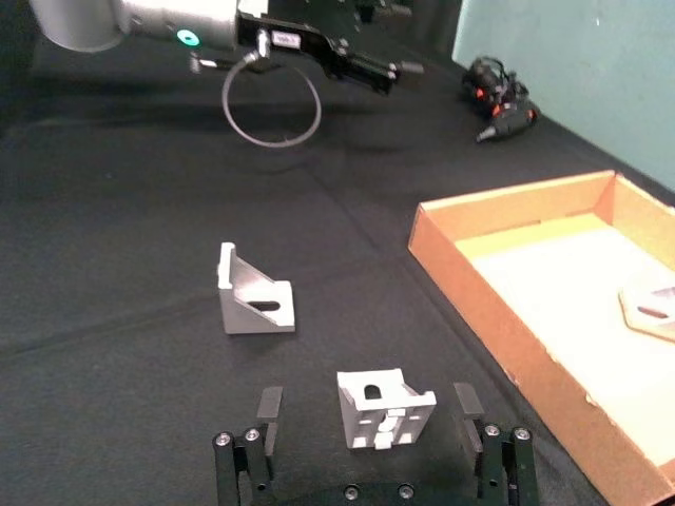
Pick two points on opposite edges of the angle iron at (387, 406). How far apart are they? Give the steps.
Real size ≈ 4.0 cm
Opposite edges: (385, 370), (391, 447)
Size in pixels = √((391 - 385)² + (447 - 370)²) = 77 px
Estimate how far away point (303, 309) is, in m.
0.257
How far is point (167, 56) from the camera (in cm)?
55.0
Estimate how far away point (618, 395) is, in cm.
23.5
